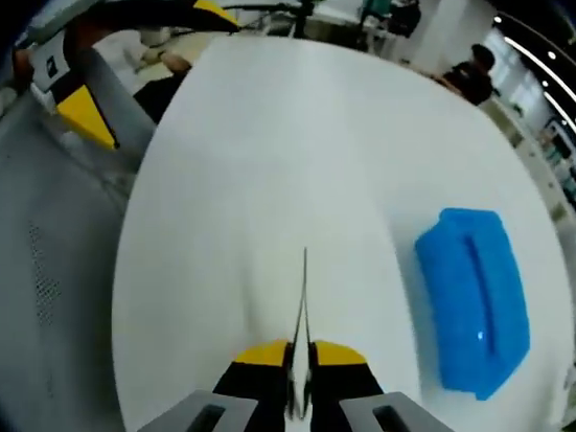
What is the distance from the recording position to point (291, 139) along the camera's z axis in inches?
9.61

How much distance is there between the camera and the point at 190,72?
1.043 ft

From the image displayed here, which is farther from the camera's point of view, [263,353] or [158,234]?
[158,234]

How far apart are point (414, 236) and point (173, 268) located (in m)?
0.228

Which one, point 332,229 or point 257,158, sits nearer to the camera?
point 332,229

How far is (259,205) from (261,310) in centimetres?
8.9

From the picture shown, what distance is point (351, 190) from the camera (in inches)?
8.60

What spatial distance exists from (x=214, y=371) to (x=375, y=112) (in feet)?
1.300

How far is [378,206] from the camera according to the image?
214 mm

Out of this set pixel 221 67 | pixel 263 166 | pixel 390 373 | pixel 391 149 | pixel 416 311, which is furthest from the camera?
pixel 221 67

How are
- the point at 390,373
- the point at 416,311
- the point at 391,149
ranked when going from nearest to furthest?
1. the point at 390,373
2. the point at 416,311
3. the point at 391,149

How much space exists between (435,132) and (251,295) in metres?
0.428

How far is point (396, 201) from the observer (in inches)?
8.76

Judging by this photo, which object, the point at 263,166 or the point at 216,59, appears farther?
the point at 216,59

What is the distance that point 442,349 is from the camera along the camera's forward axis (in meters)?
0.137

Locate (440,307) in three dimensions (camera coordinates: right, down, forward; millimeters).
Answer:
(137, 80, 152)

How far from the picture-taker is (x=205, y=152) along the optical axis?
21.7cm

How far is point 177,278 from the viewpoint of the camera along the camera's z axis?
150 millimetres

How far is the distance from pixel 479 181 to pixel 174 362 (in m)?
0.504

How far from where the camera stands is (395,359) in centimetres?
13.9

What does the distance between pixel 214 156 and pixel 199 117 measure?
3.17 inches

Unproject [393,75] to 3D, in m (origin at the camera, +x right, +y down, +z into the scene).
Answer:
(0.284, -0.398, 0.475)

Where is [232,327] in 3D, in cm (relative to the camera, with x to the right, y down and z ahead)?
(-4.0, 7.8, 13.9)
